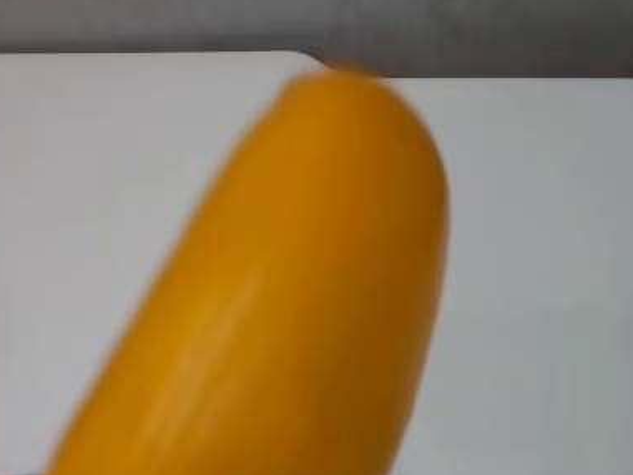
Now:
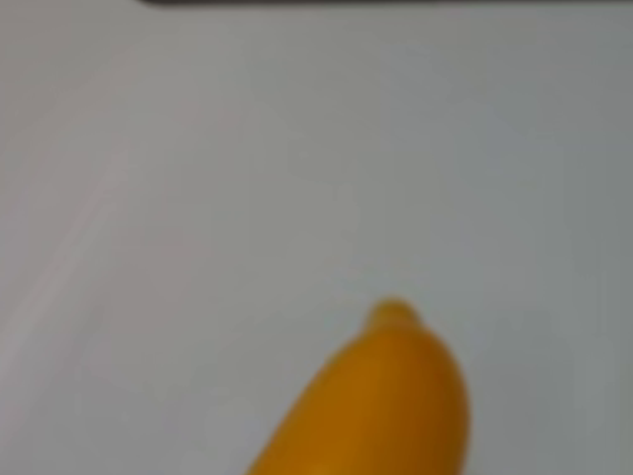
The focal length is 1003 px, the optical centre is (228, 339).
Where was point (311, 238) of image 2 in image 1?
[530, 317]
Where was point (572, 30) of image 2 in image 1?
out of view
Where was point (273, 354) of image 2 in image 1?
[494, 436]
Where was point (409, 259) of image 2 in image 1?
out of view
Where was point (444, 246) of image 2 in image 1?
out of view
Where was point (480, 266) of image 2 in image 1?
out of view
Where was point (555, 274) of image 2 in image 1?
out of view
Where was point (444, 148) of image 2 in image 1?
out of view
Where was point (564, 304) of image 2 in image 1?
out of view
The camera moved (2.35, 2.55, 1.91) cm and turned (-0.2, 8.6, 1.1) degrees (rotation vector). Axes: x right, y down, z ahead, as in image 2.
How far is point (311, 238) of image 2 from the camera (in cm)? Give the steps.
In image 1: (530, 317)
Lens distortion: small
With the camera's turn undone = (530, 317) rotated by (0.2, -8.6, -1.1) degrees = (371, 310)
Disparity in y = 310 - 238 = 72 px
Pixels from centre = 310 - 339 = -29 px
Depth = (focal length × move down - pixels from centre × move ahead) / disparity = (1003 × 2.55 - (-29) × 1.91) / 72 = (2557.65 - (-55.39)) / 72 = 2613.04 / 72 = 36.3 cm
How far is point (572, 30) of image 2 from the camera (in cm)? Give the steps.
In image 1: out of view, so can't triangulate
Depth ≈ 38.5 cm
